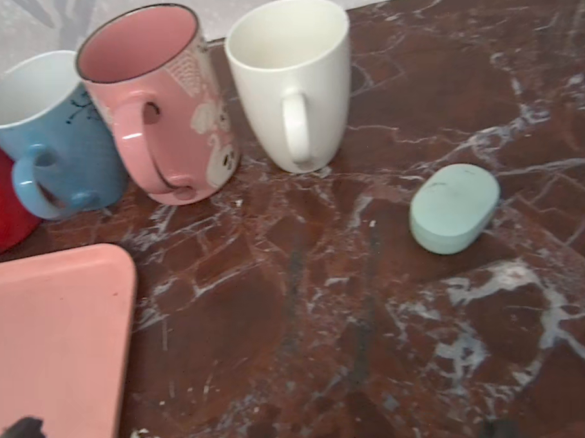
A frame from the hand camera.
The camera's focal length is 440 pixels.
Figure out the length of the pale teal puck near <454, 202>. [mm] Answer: It measures roughly 62mm.
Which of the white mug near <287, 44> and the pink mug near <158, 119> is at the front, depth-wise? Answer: Pretty sure it's the pink mug.
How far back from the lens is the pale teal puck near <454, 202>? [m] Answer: 0.267m from the camera.
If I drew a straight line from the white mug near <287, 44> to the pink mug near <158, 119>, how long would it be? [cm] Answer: Straight line: 11.3cm.
